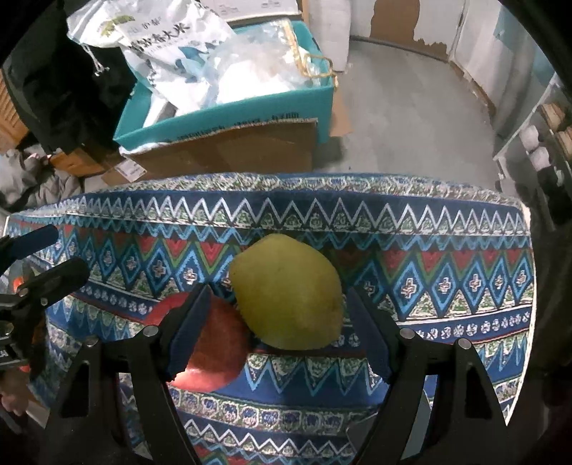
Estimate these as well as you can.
Operator: Which of the yellow-green fruit at (286, 286) or the red apple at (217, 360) leaves more empty space between itself and the bottom of the image?
Robot: The yellow-green fruit
Operator: Pulling the patterned cloth at (442, 255) toward the side edge of the photo it's closest to: left or right?
Robot: Right
